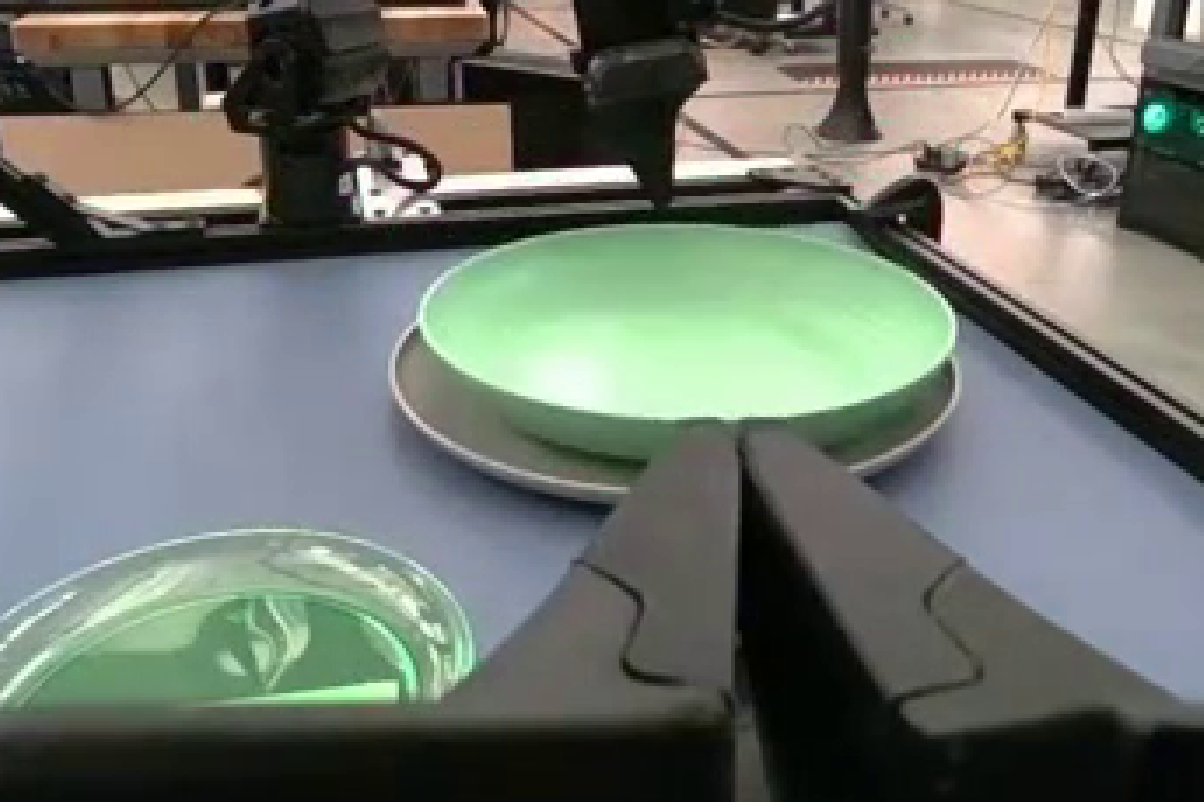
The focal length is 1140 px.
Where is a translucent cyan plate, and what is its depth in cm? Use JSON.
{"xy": [236, 618], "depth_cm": 37.2}
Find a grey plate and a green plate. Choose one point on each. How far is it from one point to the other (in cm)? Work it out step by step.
Grey plate: at (575, 478), depth ≈ 43.4 cm
Green plate: at (631, 330), depth ≈ 59.8 cm
Gap in the image plane ≈ 5.8 cm
Depth gap = 59.8 - 43.4 = 16.4 cm
Straight-line distance = sqrt(gap in the image plane^2 + depth gap^2) = sqrt(5.8^2 + 16.4^2) = 17.4 cm
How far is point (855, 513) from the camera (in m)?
0.084
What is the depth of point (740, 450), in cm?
9.9
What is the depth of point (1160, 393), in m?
0.514
